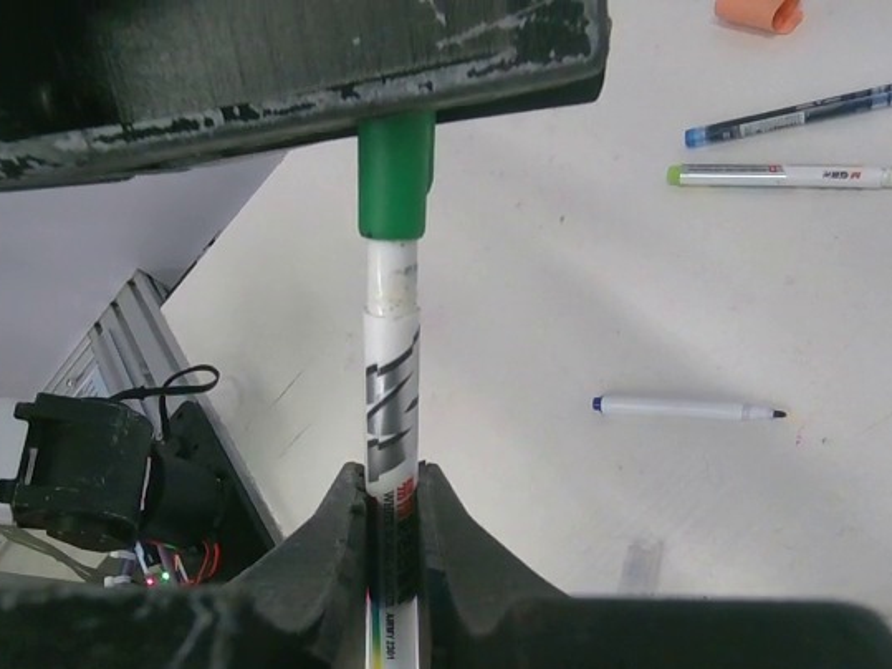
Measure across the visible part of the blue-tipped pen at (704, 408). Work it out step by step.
Actual span ≈ 8.7 cm
Opposite edges: (593, 403), (784, 412)
Span in the image = √((784 − 593)² + (412 − 403)²) = 191 px
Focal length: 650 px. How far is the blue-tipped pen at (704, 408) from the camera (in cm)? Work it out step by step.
Depth = focal length × actual span / span in the image = 650 × 8.7 / 191 = 29.6 cm
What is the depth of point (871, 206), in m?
0.30
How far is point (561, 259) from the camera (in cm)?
38.5
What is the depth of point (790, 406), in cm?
29.0
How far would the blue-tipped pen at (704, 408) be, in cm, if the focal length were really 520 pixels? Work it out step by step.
Depth = focal length × actual span / span in the image = 520 × 8.7 / 191 = 23.7 cm
